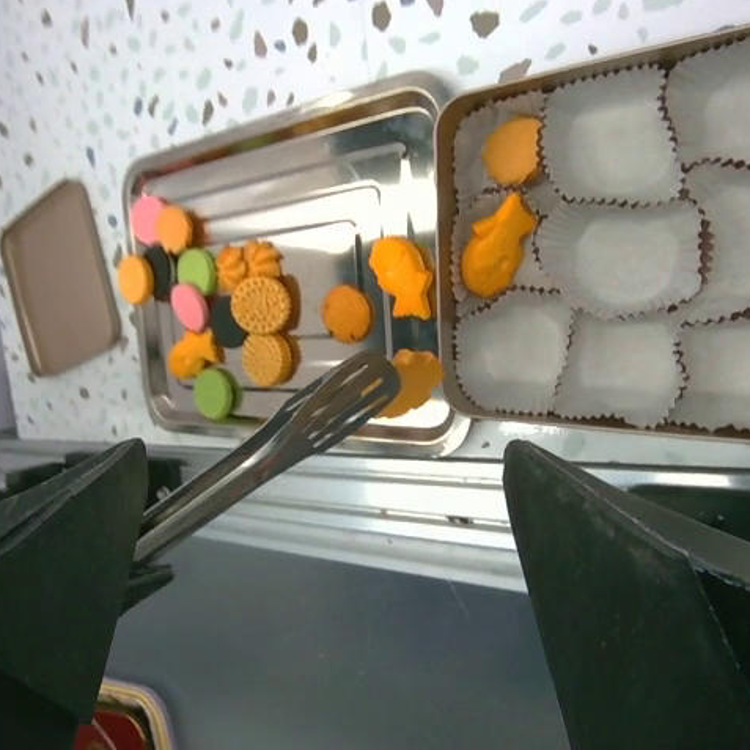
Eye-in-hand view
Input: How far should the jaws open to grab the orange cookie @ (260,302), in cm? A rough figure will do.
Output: 5 centimeters
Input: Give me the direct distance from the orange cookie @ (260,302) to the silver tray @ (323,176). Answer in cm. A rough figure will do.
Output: 11 centimeters
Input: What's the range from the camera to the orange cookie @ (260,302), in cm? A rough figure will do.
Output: 49 centimeters
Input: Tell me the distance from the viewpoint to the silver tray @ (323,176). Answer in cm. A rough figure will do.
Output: 47 centimeters
